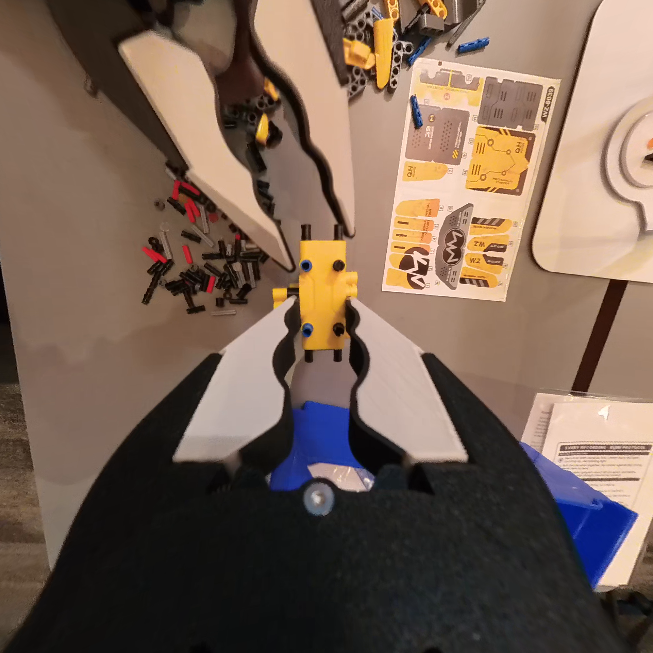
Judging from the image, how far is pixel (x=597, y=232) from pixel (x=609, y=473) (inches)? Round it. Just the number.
12

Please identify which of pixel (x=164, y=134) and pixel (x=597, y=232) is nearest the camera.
pixel (x=164, y=134)

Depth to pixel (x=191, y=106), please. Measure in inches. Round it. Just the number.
4

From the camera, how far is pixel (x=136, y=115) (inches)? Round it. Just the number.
4

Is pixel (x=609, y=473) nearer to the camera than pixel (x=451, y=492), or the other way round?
pixel (x=451, y=492)

